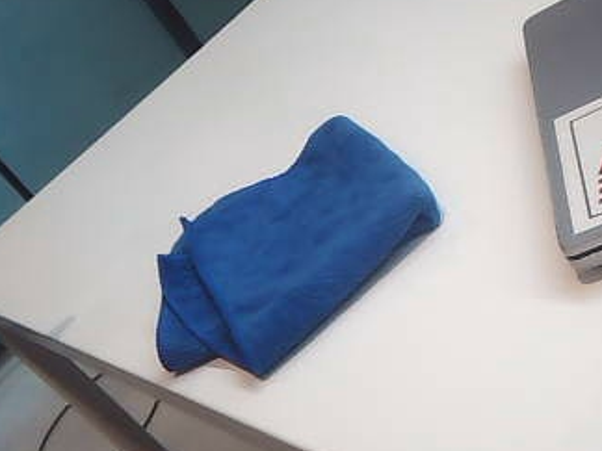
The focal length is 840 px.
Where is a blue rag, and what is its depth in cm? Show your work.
Location: (259, 271)
Endpoints: (158, 355), (390, 152)
Span in pixels = sqrt((390 - 158)^2 + (355 - 152)^2) = 308 px
True span ≈ 16.6 cm
Depth = focal length * true span / span in pixels = 840 * 16.6 / 308 = 45.3 cm
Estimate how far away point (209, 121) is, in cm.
77.0
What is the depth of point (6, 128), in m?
2.715
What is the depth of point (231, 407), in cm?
38.7
